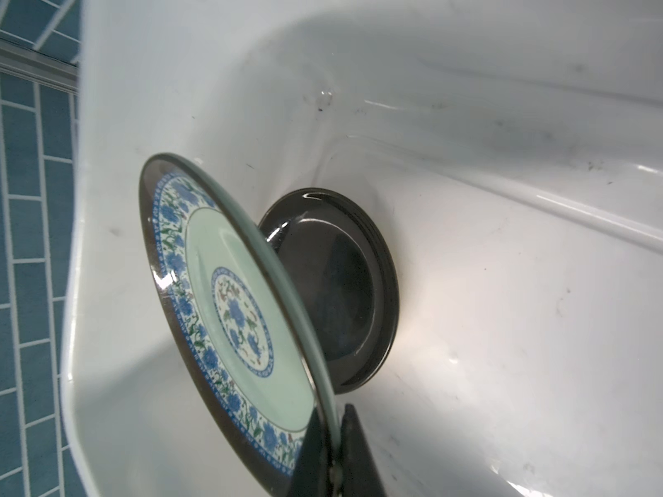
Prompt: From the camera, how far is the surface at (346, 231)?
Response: It's 20.2 cm away.

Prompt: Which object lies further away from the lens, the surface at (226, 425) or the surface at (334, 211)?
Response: Probably the surface at (334, 211).

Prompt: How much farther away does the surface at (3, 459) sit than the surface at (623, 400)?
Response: The gap is 28.3 cm.

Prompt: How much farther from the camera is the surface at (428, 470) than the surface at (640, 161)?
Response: Around 6.2 cm deeper.

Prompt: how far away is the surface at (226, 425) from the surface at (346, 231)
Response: 13.4 cm

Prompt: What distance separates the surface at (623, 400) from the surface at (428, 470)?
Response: Estimated: 12.2 cm.

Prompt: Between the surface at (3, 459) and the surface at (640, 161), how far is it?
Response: Best guess: 79.2 cm.

